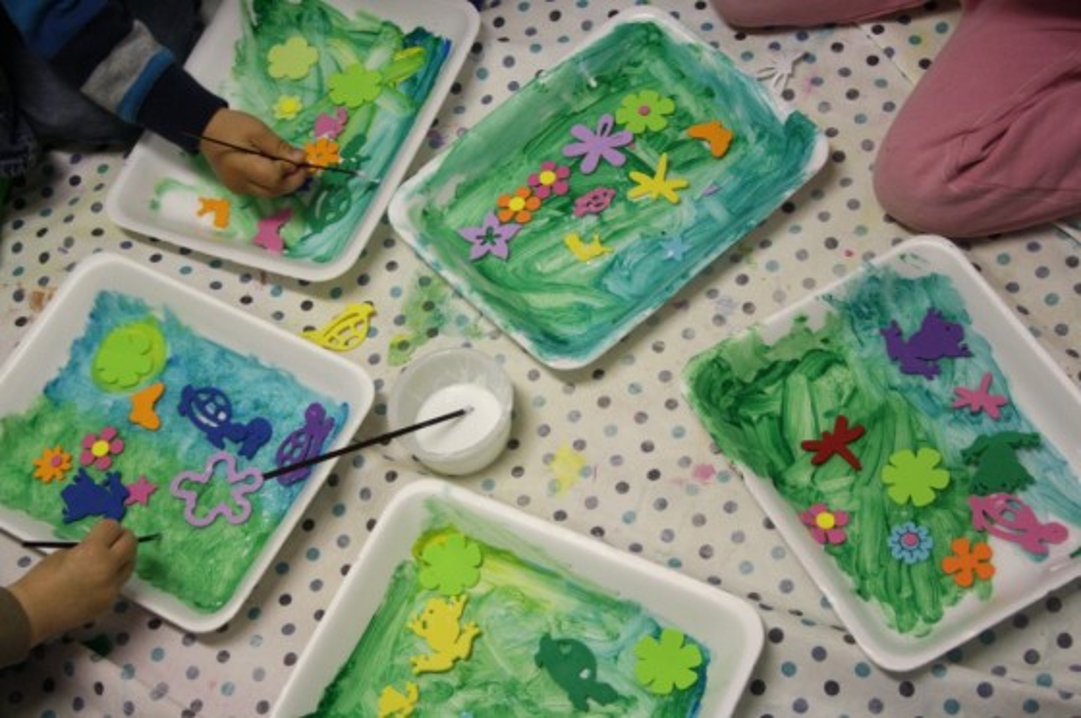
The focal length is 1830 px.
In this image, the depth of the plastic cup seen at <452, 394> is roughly 40.9 in.
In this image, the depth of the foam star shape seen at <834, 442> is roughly 39.4 in.
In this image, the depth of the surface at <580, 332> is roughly 41.2 in.
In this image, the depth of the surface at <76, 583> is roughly 38.2 in.
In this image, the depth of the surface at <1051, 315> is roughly 40.8 in.
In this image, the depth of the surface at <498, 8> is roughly 46.3 in.
